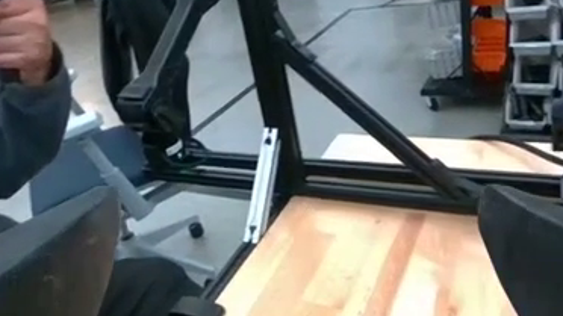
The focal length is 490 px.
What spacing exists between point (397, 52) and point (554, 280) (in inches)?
135.12

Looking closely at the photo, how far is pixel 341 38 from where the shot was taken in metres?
3.892

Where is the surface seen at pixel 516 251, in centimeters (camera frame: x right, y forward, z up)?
(4.4, 9.7, -1.8)

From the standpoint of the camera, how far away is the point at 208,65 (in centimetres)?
417.9

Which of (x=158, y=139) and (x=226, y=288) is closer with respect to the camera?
(x=226, y=288)

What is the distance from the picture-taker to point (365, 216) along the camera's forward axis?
62.9cm

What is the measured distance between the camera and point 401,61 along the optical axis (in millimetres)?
3192

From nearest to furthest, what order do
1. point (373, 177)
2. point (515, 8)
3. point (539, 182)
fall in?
point (539, 182) → point (373, 177) → point (515, 8)

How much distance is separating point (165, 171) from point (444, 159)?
432mm

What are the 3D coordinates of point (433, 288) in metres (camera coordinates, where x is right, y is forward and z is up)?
(0.150, 0.509, -0.129)

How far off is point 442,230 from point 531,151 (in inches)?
7.68

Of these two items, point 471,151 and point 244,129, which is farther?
point 244,129

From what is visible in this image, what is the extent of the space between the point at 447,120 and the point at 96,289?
8.033ft

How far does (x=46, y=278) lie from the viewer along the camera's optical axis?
0.076m

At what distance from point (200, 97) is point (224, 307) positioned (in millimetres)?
3115

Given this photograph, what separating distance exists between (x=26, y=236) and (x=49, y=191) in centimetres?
146.8

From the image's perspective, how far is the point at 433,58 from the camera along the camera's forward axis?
2.809 meters

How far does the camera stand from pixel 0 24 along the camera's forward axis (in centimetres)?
43.7

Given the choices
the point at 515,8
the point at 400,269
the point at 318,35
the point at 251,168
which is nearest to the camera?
the point at 400,269

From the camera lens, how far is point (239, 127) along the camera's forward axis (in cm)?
300.9

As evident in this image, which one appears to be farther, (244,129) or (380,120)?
(244,129)

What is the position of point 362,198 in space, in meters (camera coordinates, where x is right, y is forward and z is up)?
(0.104, 0.653, -0.052)

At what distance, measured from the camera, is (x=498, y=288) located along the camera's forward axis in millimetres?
493
